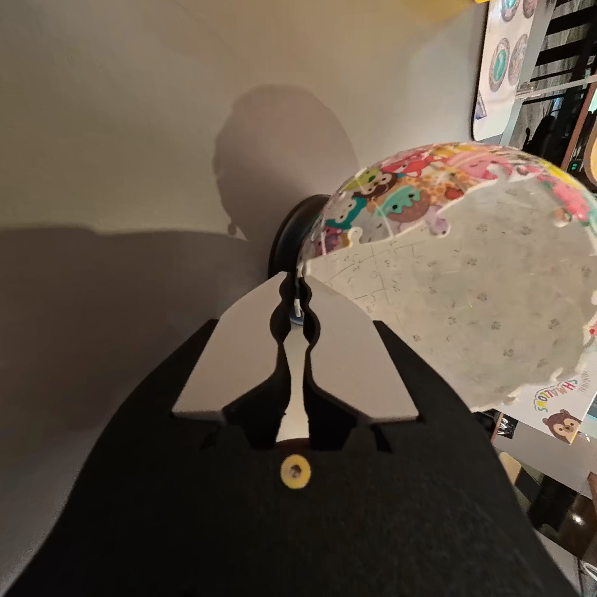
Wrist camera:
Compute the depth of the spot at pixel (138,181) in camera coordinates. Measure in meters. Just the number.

0.093

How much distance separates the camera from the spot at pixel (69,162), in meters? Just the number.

0.079

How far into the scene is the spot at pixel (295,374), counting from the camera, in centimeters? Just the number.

19.5

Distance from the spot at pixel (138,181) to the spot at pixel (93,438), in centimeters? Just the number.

10.7

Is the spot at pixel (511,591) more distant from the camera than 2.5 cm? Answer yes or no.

yes

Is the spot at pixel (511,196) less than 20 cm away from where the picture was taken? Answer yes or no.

yes

